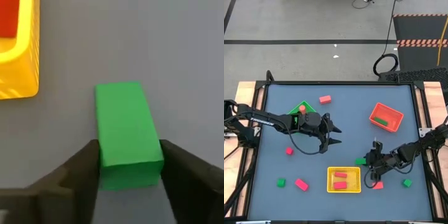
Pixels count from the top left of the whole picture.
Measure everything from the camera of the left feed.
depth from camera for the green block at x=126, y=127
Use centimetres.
about 10.4 cm
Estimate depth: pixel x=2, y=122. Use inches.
about 4.8 in
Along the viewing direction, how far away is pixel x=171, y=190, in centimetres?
about 8.7 cm
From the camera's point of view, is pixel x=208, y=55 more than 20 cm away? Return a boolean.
false
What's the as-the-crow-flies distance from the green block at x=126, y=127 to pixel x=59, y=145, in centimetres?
about 4.2 cm
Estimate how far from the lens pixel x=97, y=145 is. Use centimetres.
about 9.5 cm
